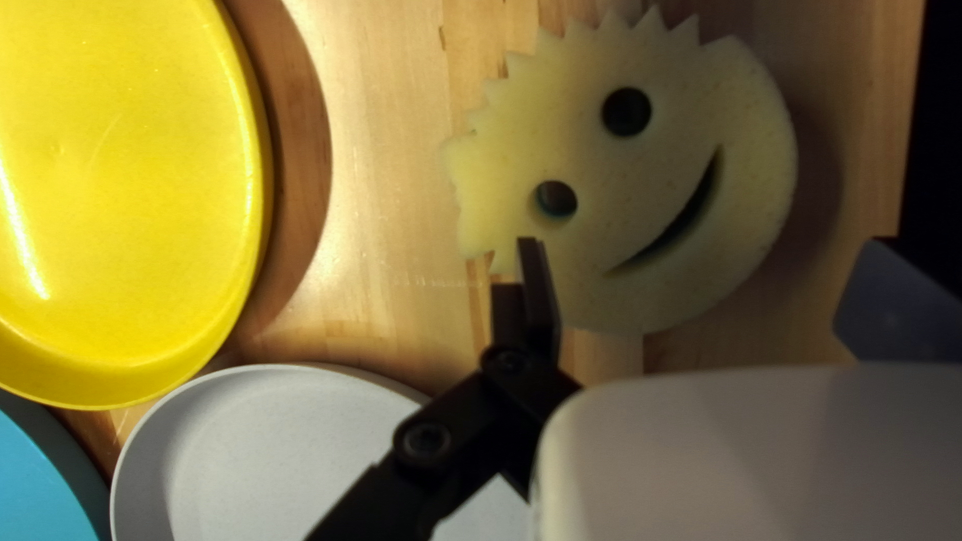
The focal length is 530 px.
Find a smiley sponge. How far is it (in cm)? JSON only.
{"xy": [623, 158], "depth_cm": 15.5}
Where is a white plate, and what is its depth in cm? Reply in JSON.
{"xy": [248, 450], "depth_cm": 27.2}
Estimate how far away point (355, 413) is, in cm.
25.0
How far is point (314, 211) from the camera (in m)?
0.230
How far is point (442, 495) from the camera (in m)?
0.091
